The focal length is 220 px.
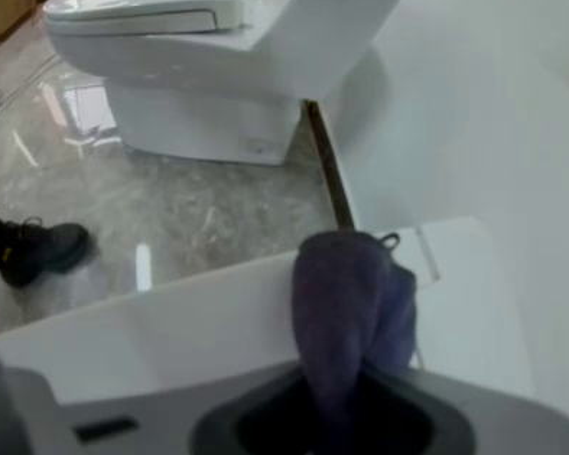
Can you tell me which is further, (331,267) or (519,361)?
(519,361)

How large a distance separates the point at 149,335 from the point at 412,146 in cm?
57.2

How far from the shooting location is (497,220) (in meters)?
0.272

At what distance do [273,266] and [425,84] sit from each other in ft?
1.841

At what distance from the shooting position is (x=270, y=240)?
65.6 centimetres

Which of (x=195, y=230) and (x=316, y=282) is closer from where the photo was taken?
(x=316, y=282)

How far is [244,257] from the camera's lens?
614 millimetres

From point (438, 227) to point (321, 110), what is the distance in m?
0.810

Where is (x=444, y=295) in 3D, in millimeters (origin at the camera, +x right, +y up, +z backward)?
(126, -53, -138)

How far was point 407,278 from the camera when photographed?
0.109m

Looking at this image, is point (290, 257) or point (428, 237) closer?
point (290, 257)

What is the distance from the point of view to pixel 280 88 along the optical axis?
46.7 centimetres

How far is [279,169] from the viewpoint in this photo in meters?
0.773

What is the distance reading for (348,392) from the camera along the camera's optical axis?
77 millimetres

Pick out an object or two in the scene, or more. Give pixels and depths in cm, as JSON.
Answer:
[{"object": "cloth", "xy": [344, 304], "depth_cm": 9.2}]

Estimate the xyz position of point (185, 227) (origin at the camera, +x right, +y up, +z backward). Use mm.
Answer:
(-273, 4, -603)

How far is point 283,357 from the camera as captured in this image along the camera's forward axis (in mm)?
100

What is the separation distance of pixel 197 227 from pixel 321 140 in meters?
0.563
